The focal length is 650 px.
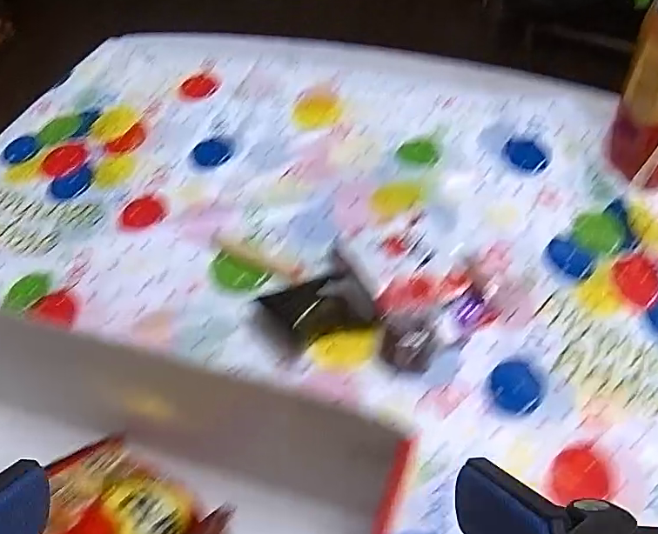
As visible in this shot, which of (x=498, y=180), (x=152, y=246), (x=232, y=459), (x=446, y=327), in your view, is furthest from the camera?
(x=498, y=180)

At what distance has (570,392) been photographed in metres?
0.396

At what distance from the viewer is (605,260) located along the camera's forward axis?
47.1 cm

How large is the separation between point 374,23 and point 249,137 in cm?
172.3

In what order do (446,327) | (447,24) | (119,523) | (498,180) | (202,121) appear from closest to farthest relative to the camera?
(119,523)
(446,327)
(498,180)
(202,121)
(447,24)

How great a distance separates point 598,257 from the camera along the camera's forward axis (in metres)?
0.472

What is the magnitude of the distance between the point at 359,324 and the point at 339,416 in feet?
0.495

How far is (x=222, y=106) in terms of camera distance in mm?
607

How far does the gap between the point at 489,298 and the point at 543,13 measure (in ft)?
5.504

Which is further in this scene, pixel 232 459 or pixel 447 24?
pixel 447 24

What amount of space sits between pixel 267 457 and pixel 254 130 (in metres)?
0.338

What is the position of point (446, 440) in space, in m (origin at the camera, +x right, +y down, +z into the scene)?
(0.072, 0.103, 0.378)

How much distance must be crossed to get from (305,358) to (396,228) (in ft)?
0.365

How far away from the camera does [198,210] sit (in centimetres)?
51.1

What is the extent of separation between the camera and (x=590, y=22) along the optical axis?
1790 millimetres

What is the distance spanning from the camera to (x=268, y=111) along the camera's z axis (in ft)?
1.965

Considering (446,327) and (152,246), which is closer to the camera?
(446,327)

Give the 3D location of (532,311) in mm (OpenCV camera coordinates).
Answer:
(142, 30, 439)

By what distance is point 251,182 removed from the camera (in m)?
0.533

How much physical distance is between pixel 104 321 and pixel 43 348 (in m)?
0.118

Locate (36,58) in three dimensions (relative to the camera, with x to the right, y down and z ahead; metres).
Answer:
(-1.033, -0.774, 2.106)

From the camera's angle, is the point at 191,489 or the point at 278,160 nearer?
the point at 191,489

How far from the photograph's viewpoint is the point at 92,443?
1.122 feet
